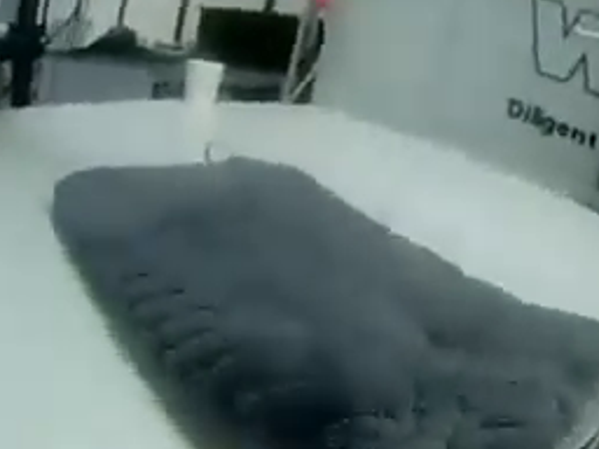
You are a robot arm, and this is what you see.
The spot at [136, 66] has a depth from the camera of 2.23 m.
The spot at [228, 387] has a depth from the camera of 0.17 m.
The spot at [448, 33] has a depth from the camera of 2.58 m.
The spot at [169, 391] has a depth from the camera of 0.17 m.
The spot at [508, 220] has a depth from the camera of 0.56 m.
The spot at [321, 12] has a depth from the camera of 2.67 m.
As far as I can tell, the spot at [511, 8] is 2.38 m from the camera.
